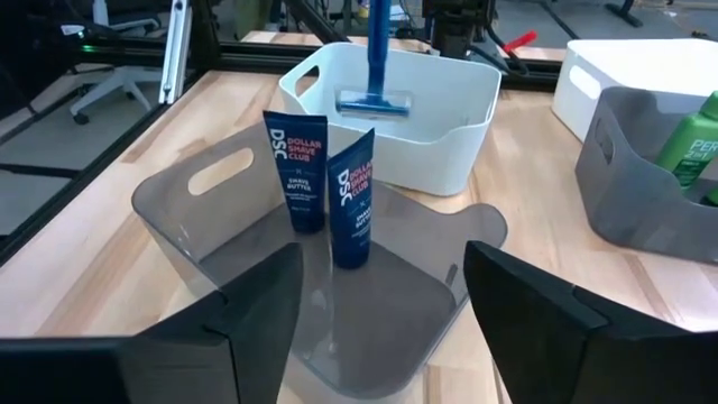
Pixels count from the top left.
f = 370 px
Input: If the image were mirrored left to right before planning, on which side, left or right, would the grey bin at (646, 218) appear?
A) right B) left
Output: B) left
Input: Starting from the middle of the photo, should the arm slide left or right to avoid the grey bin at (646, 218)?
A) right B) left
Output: B) left
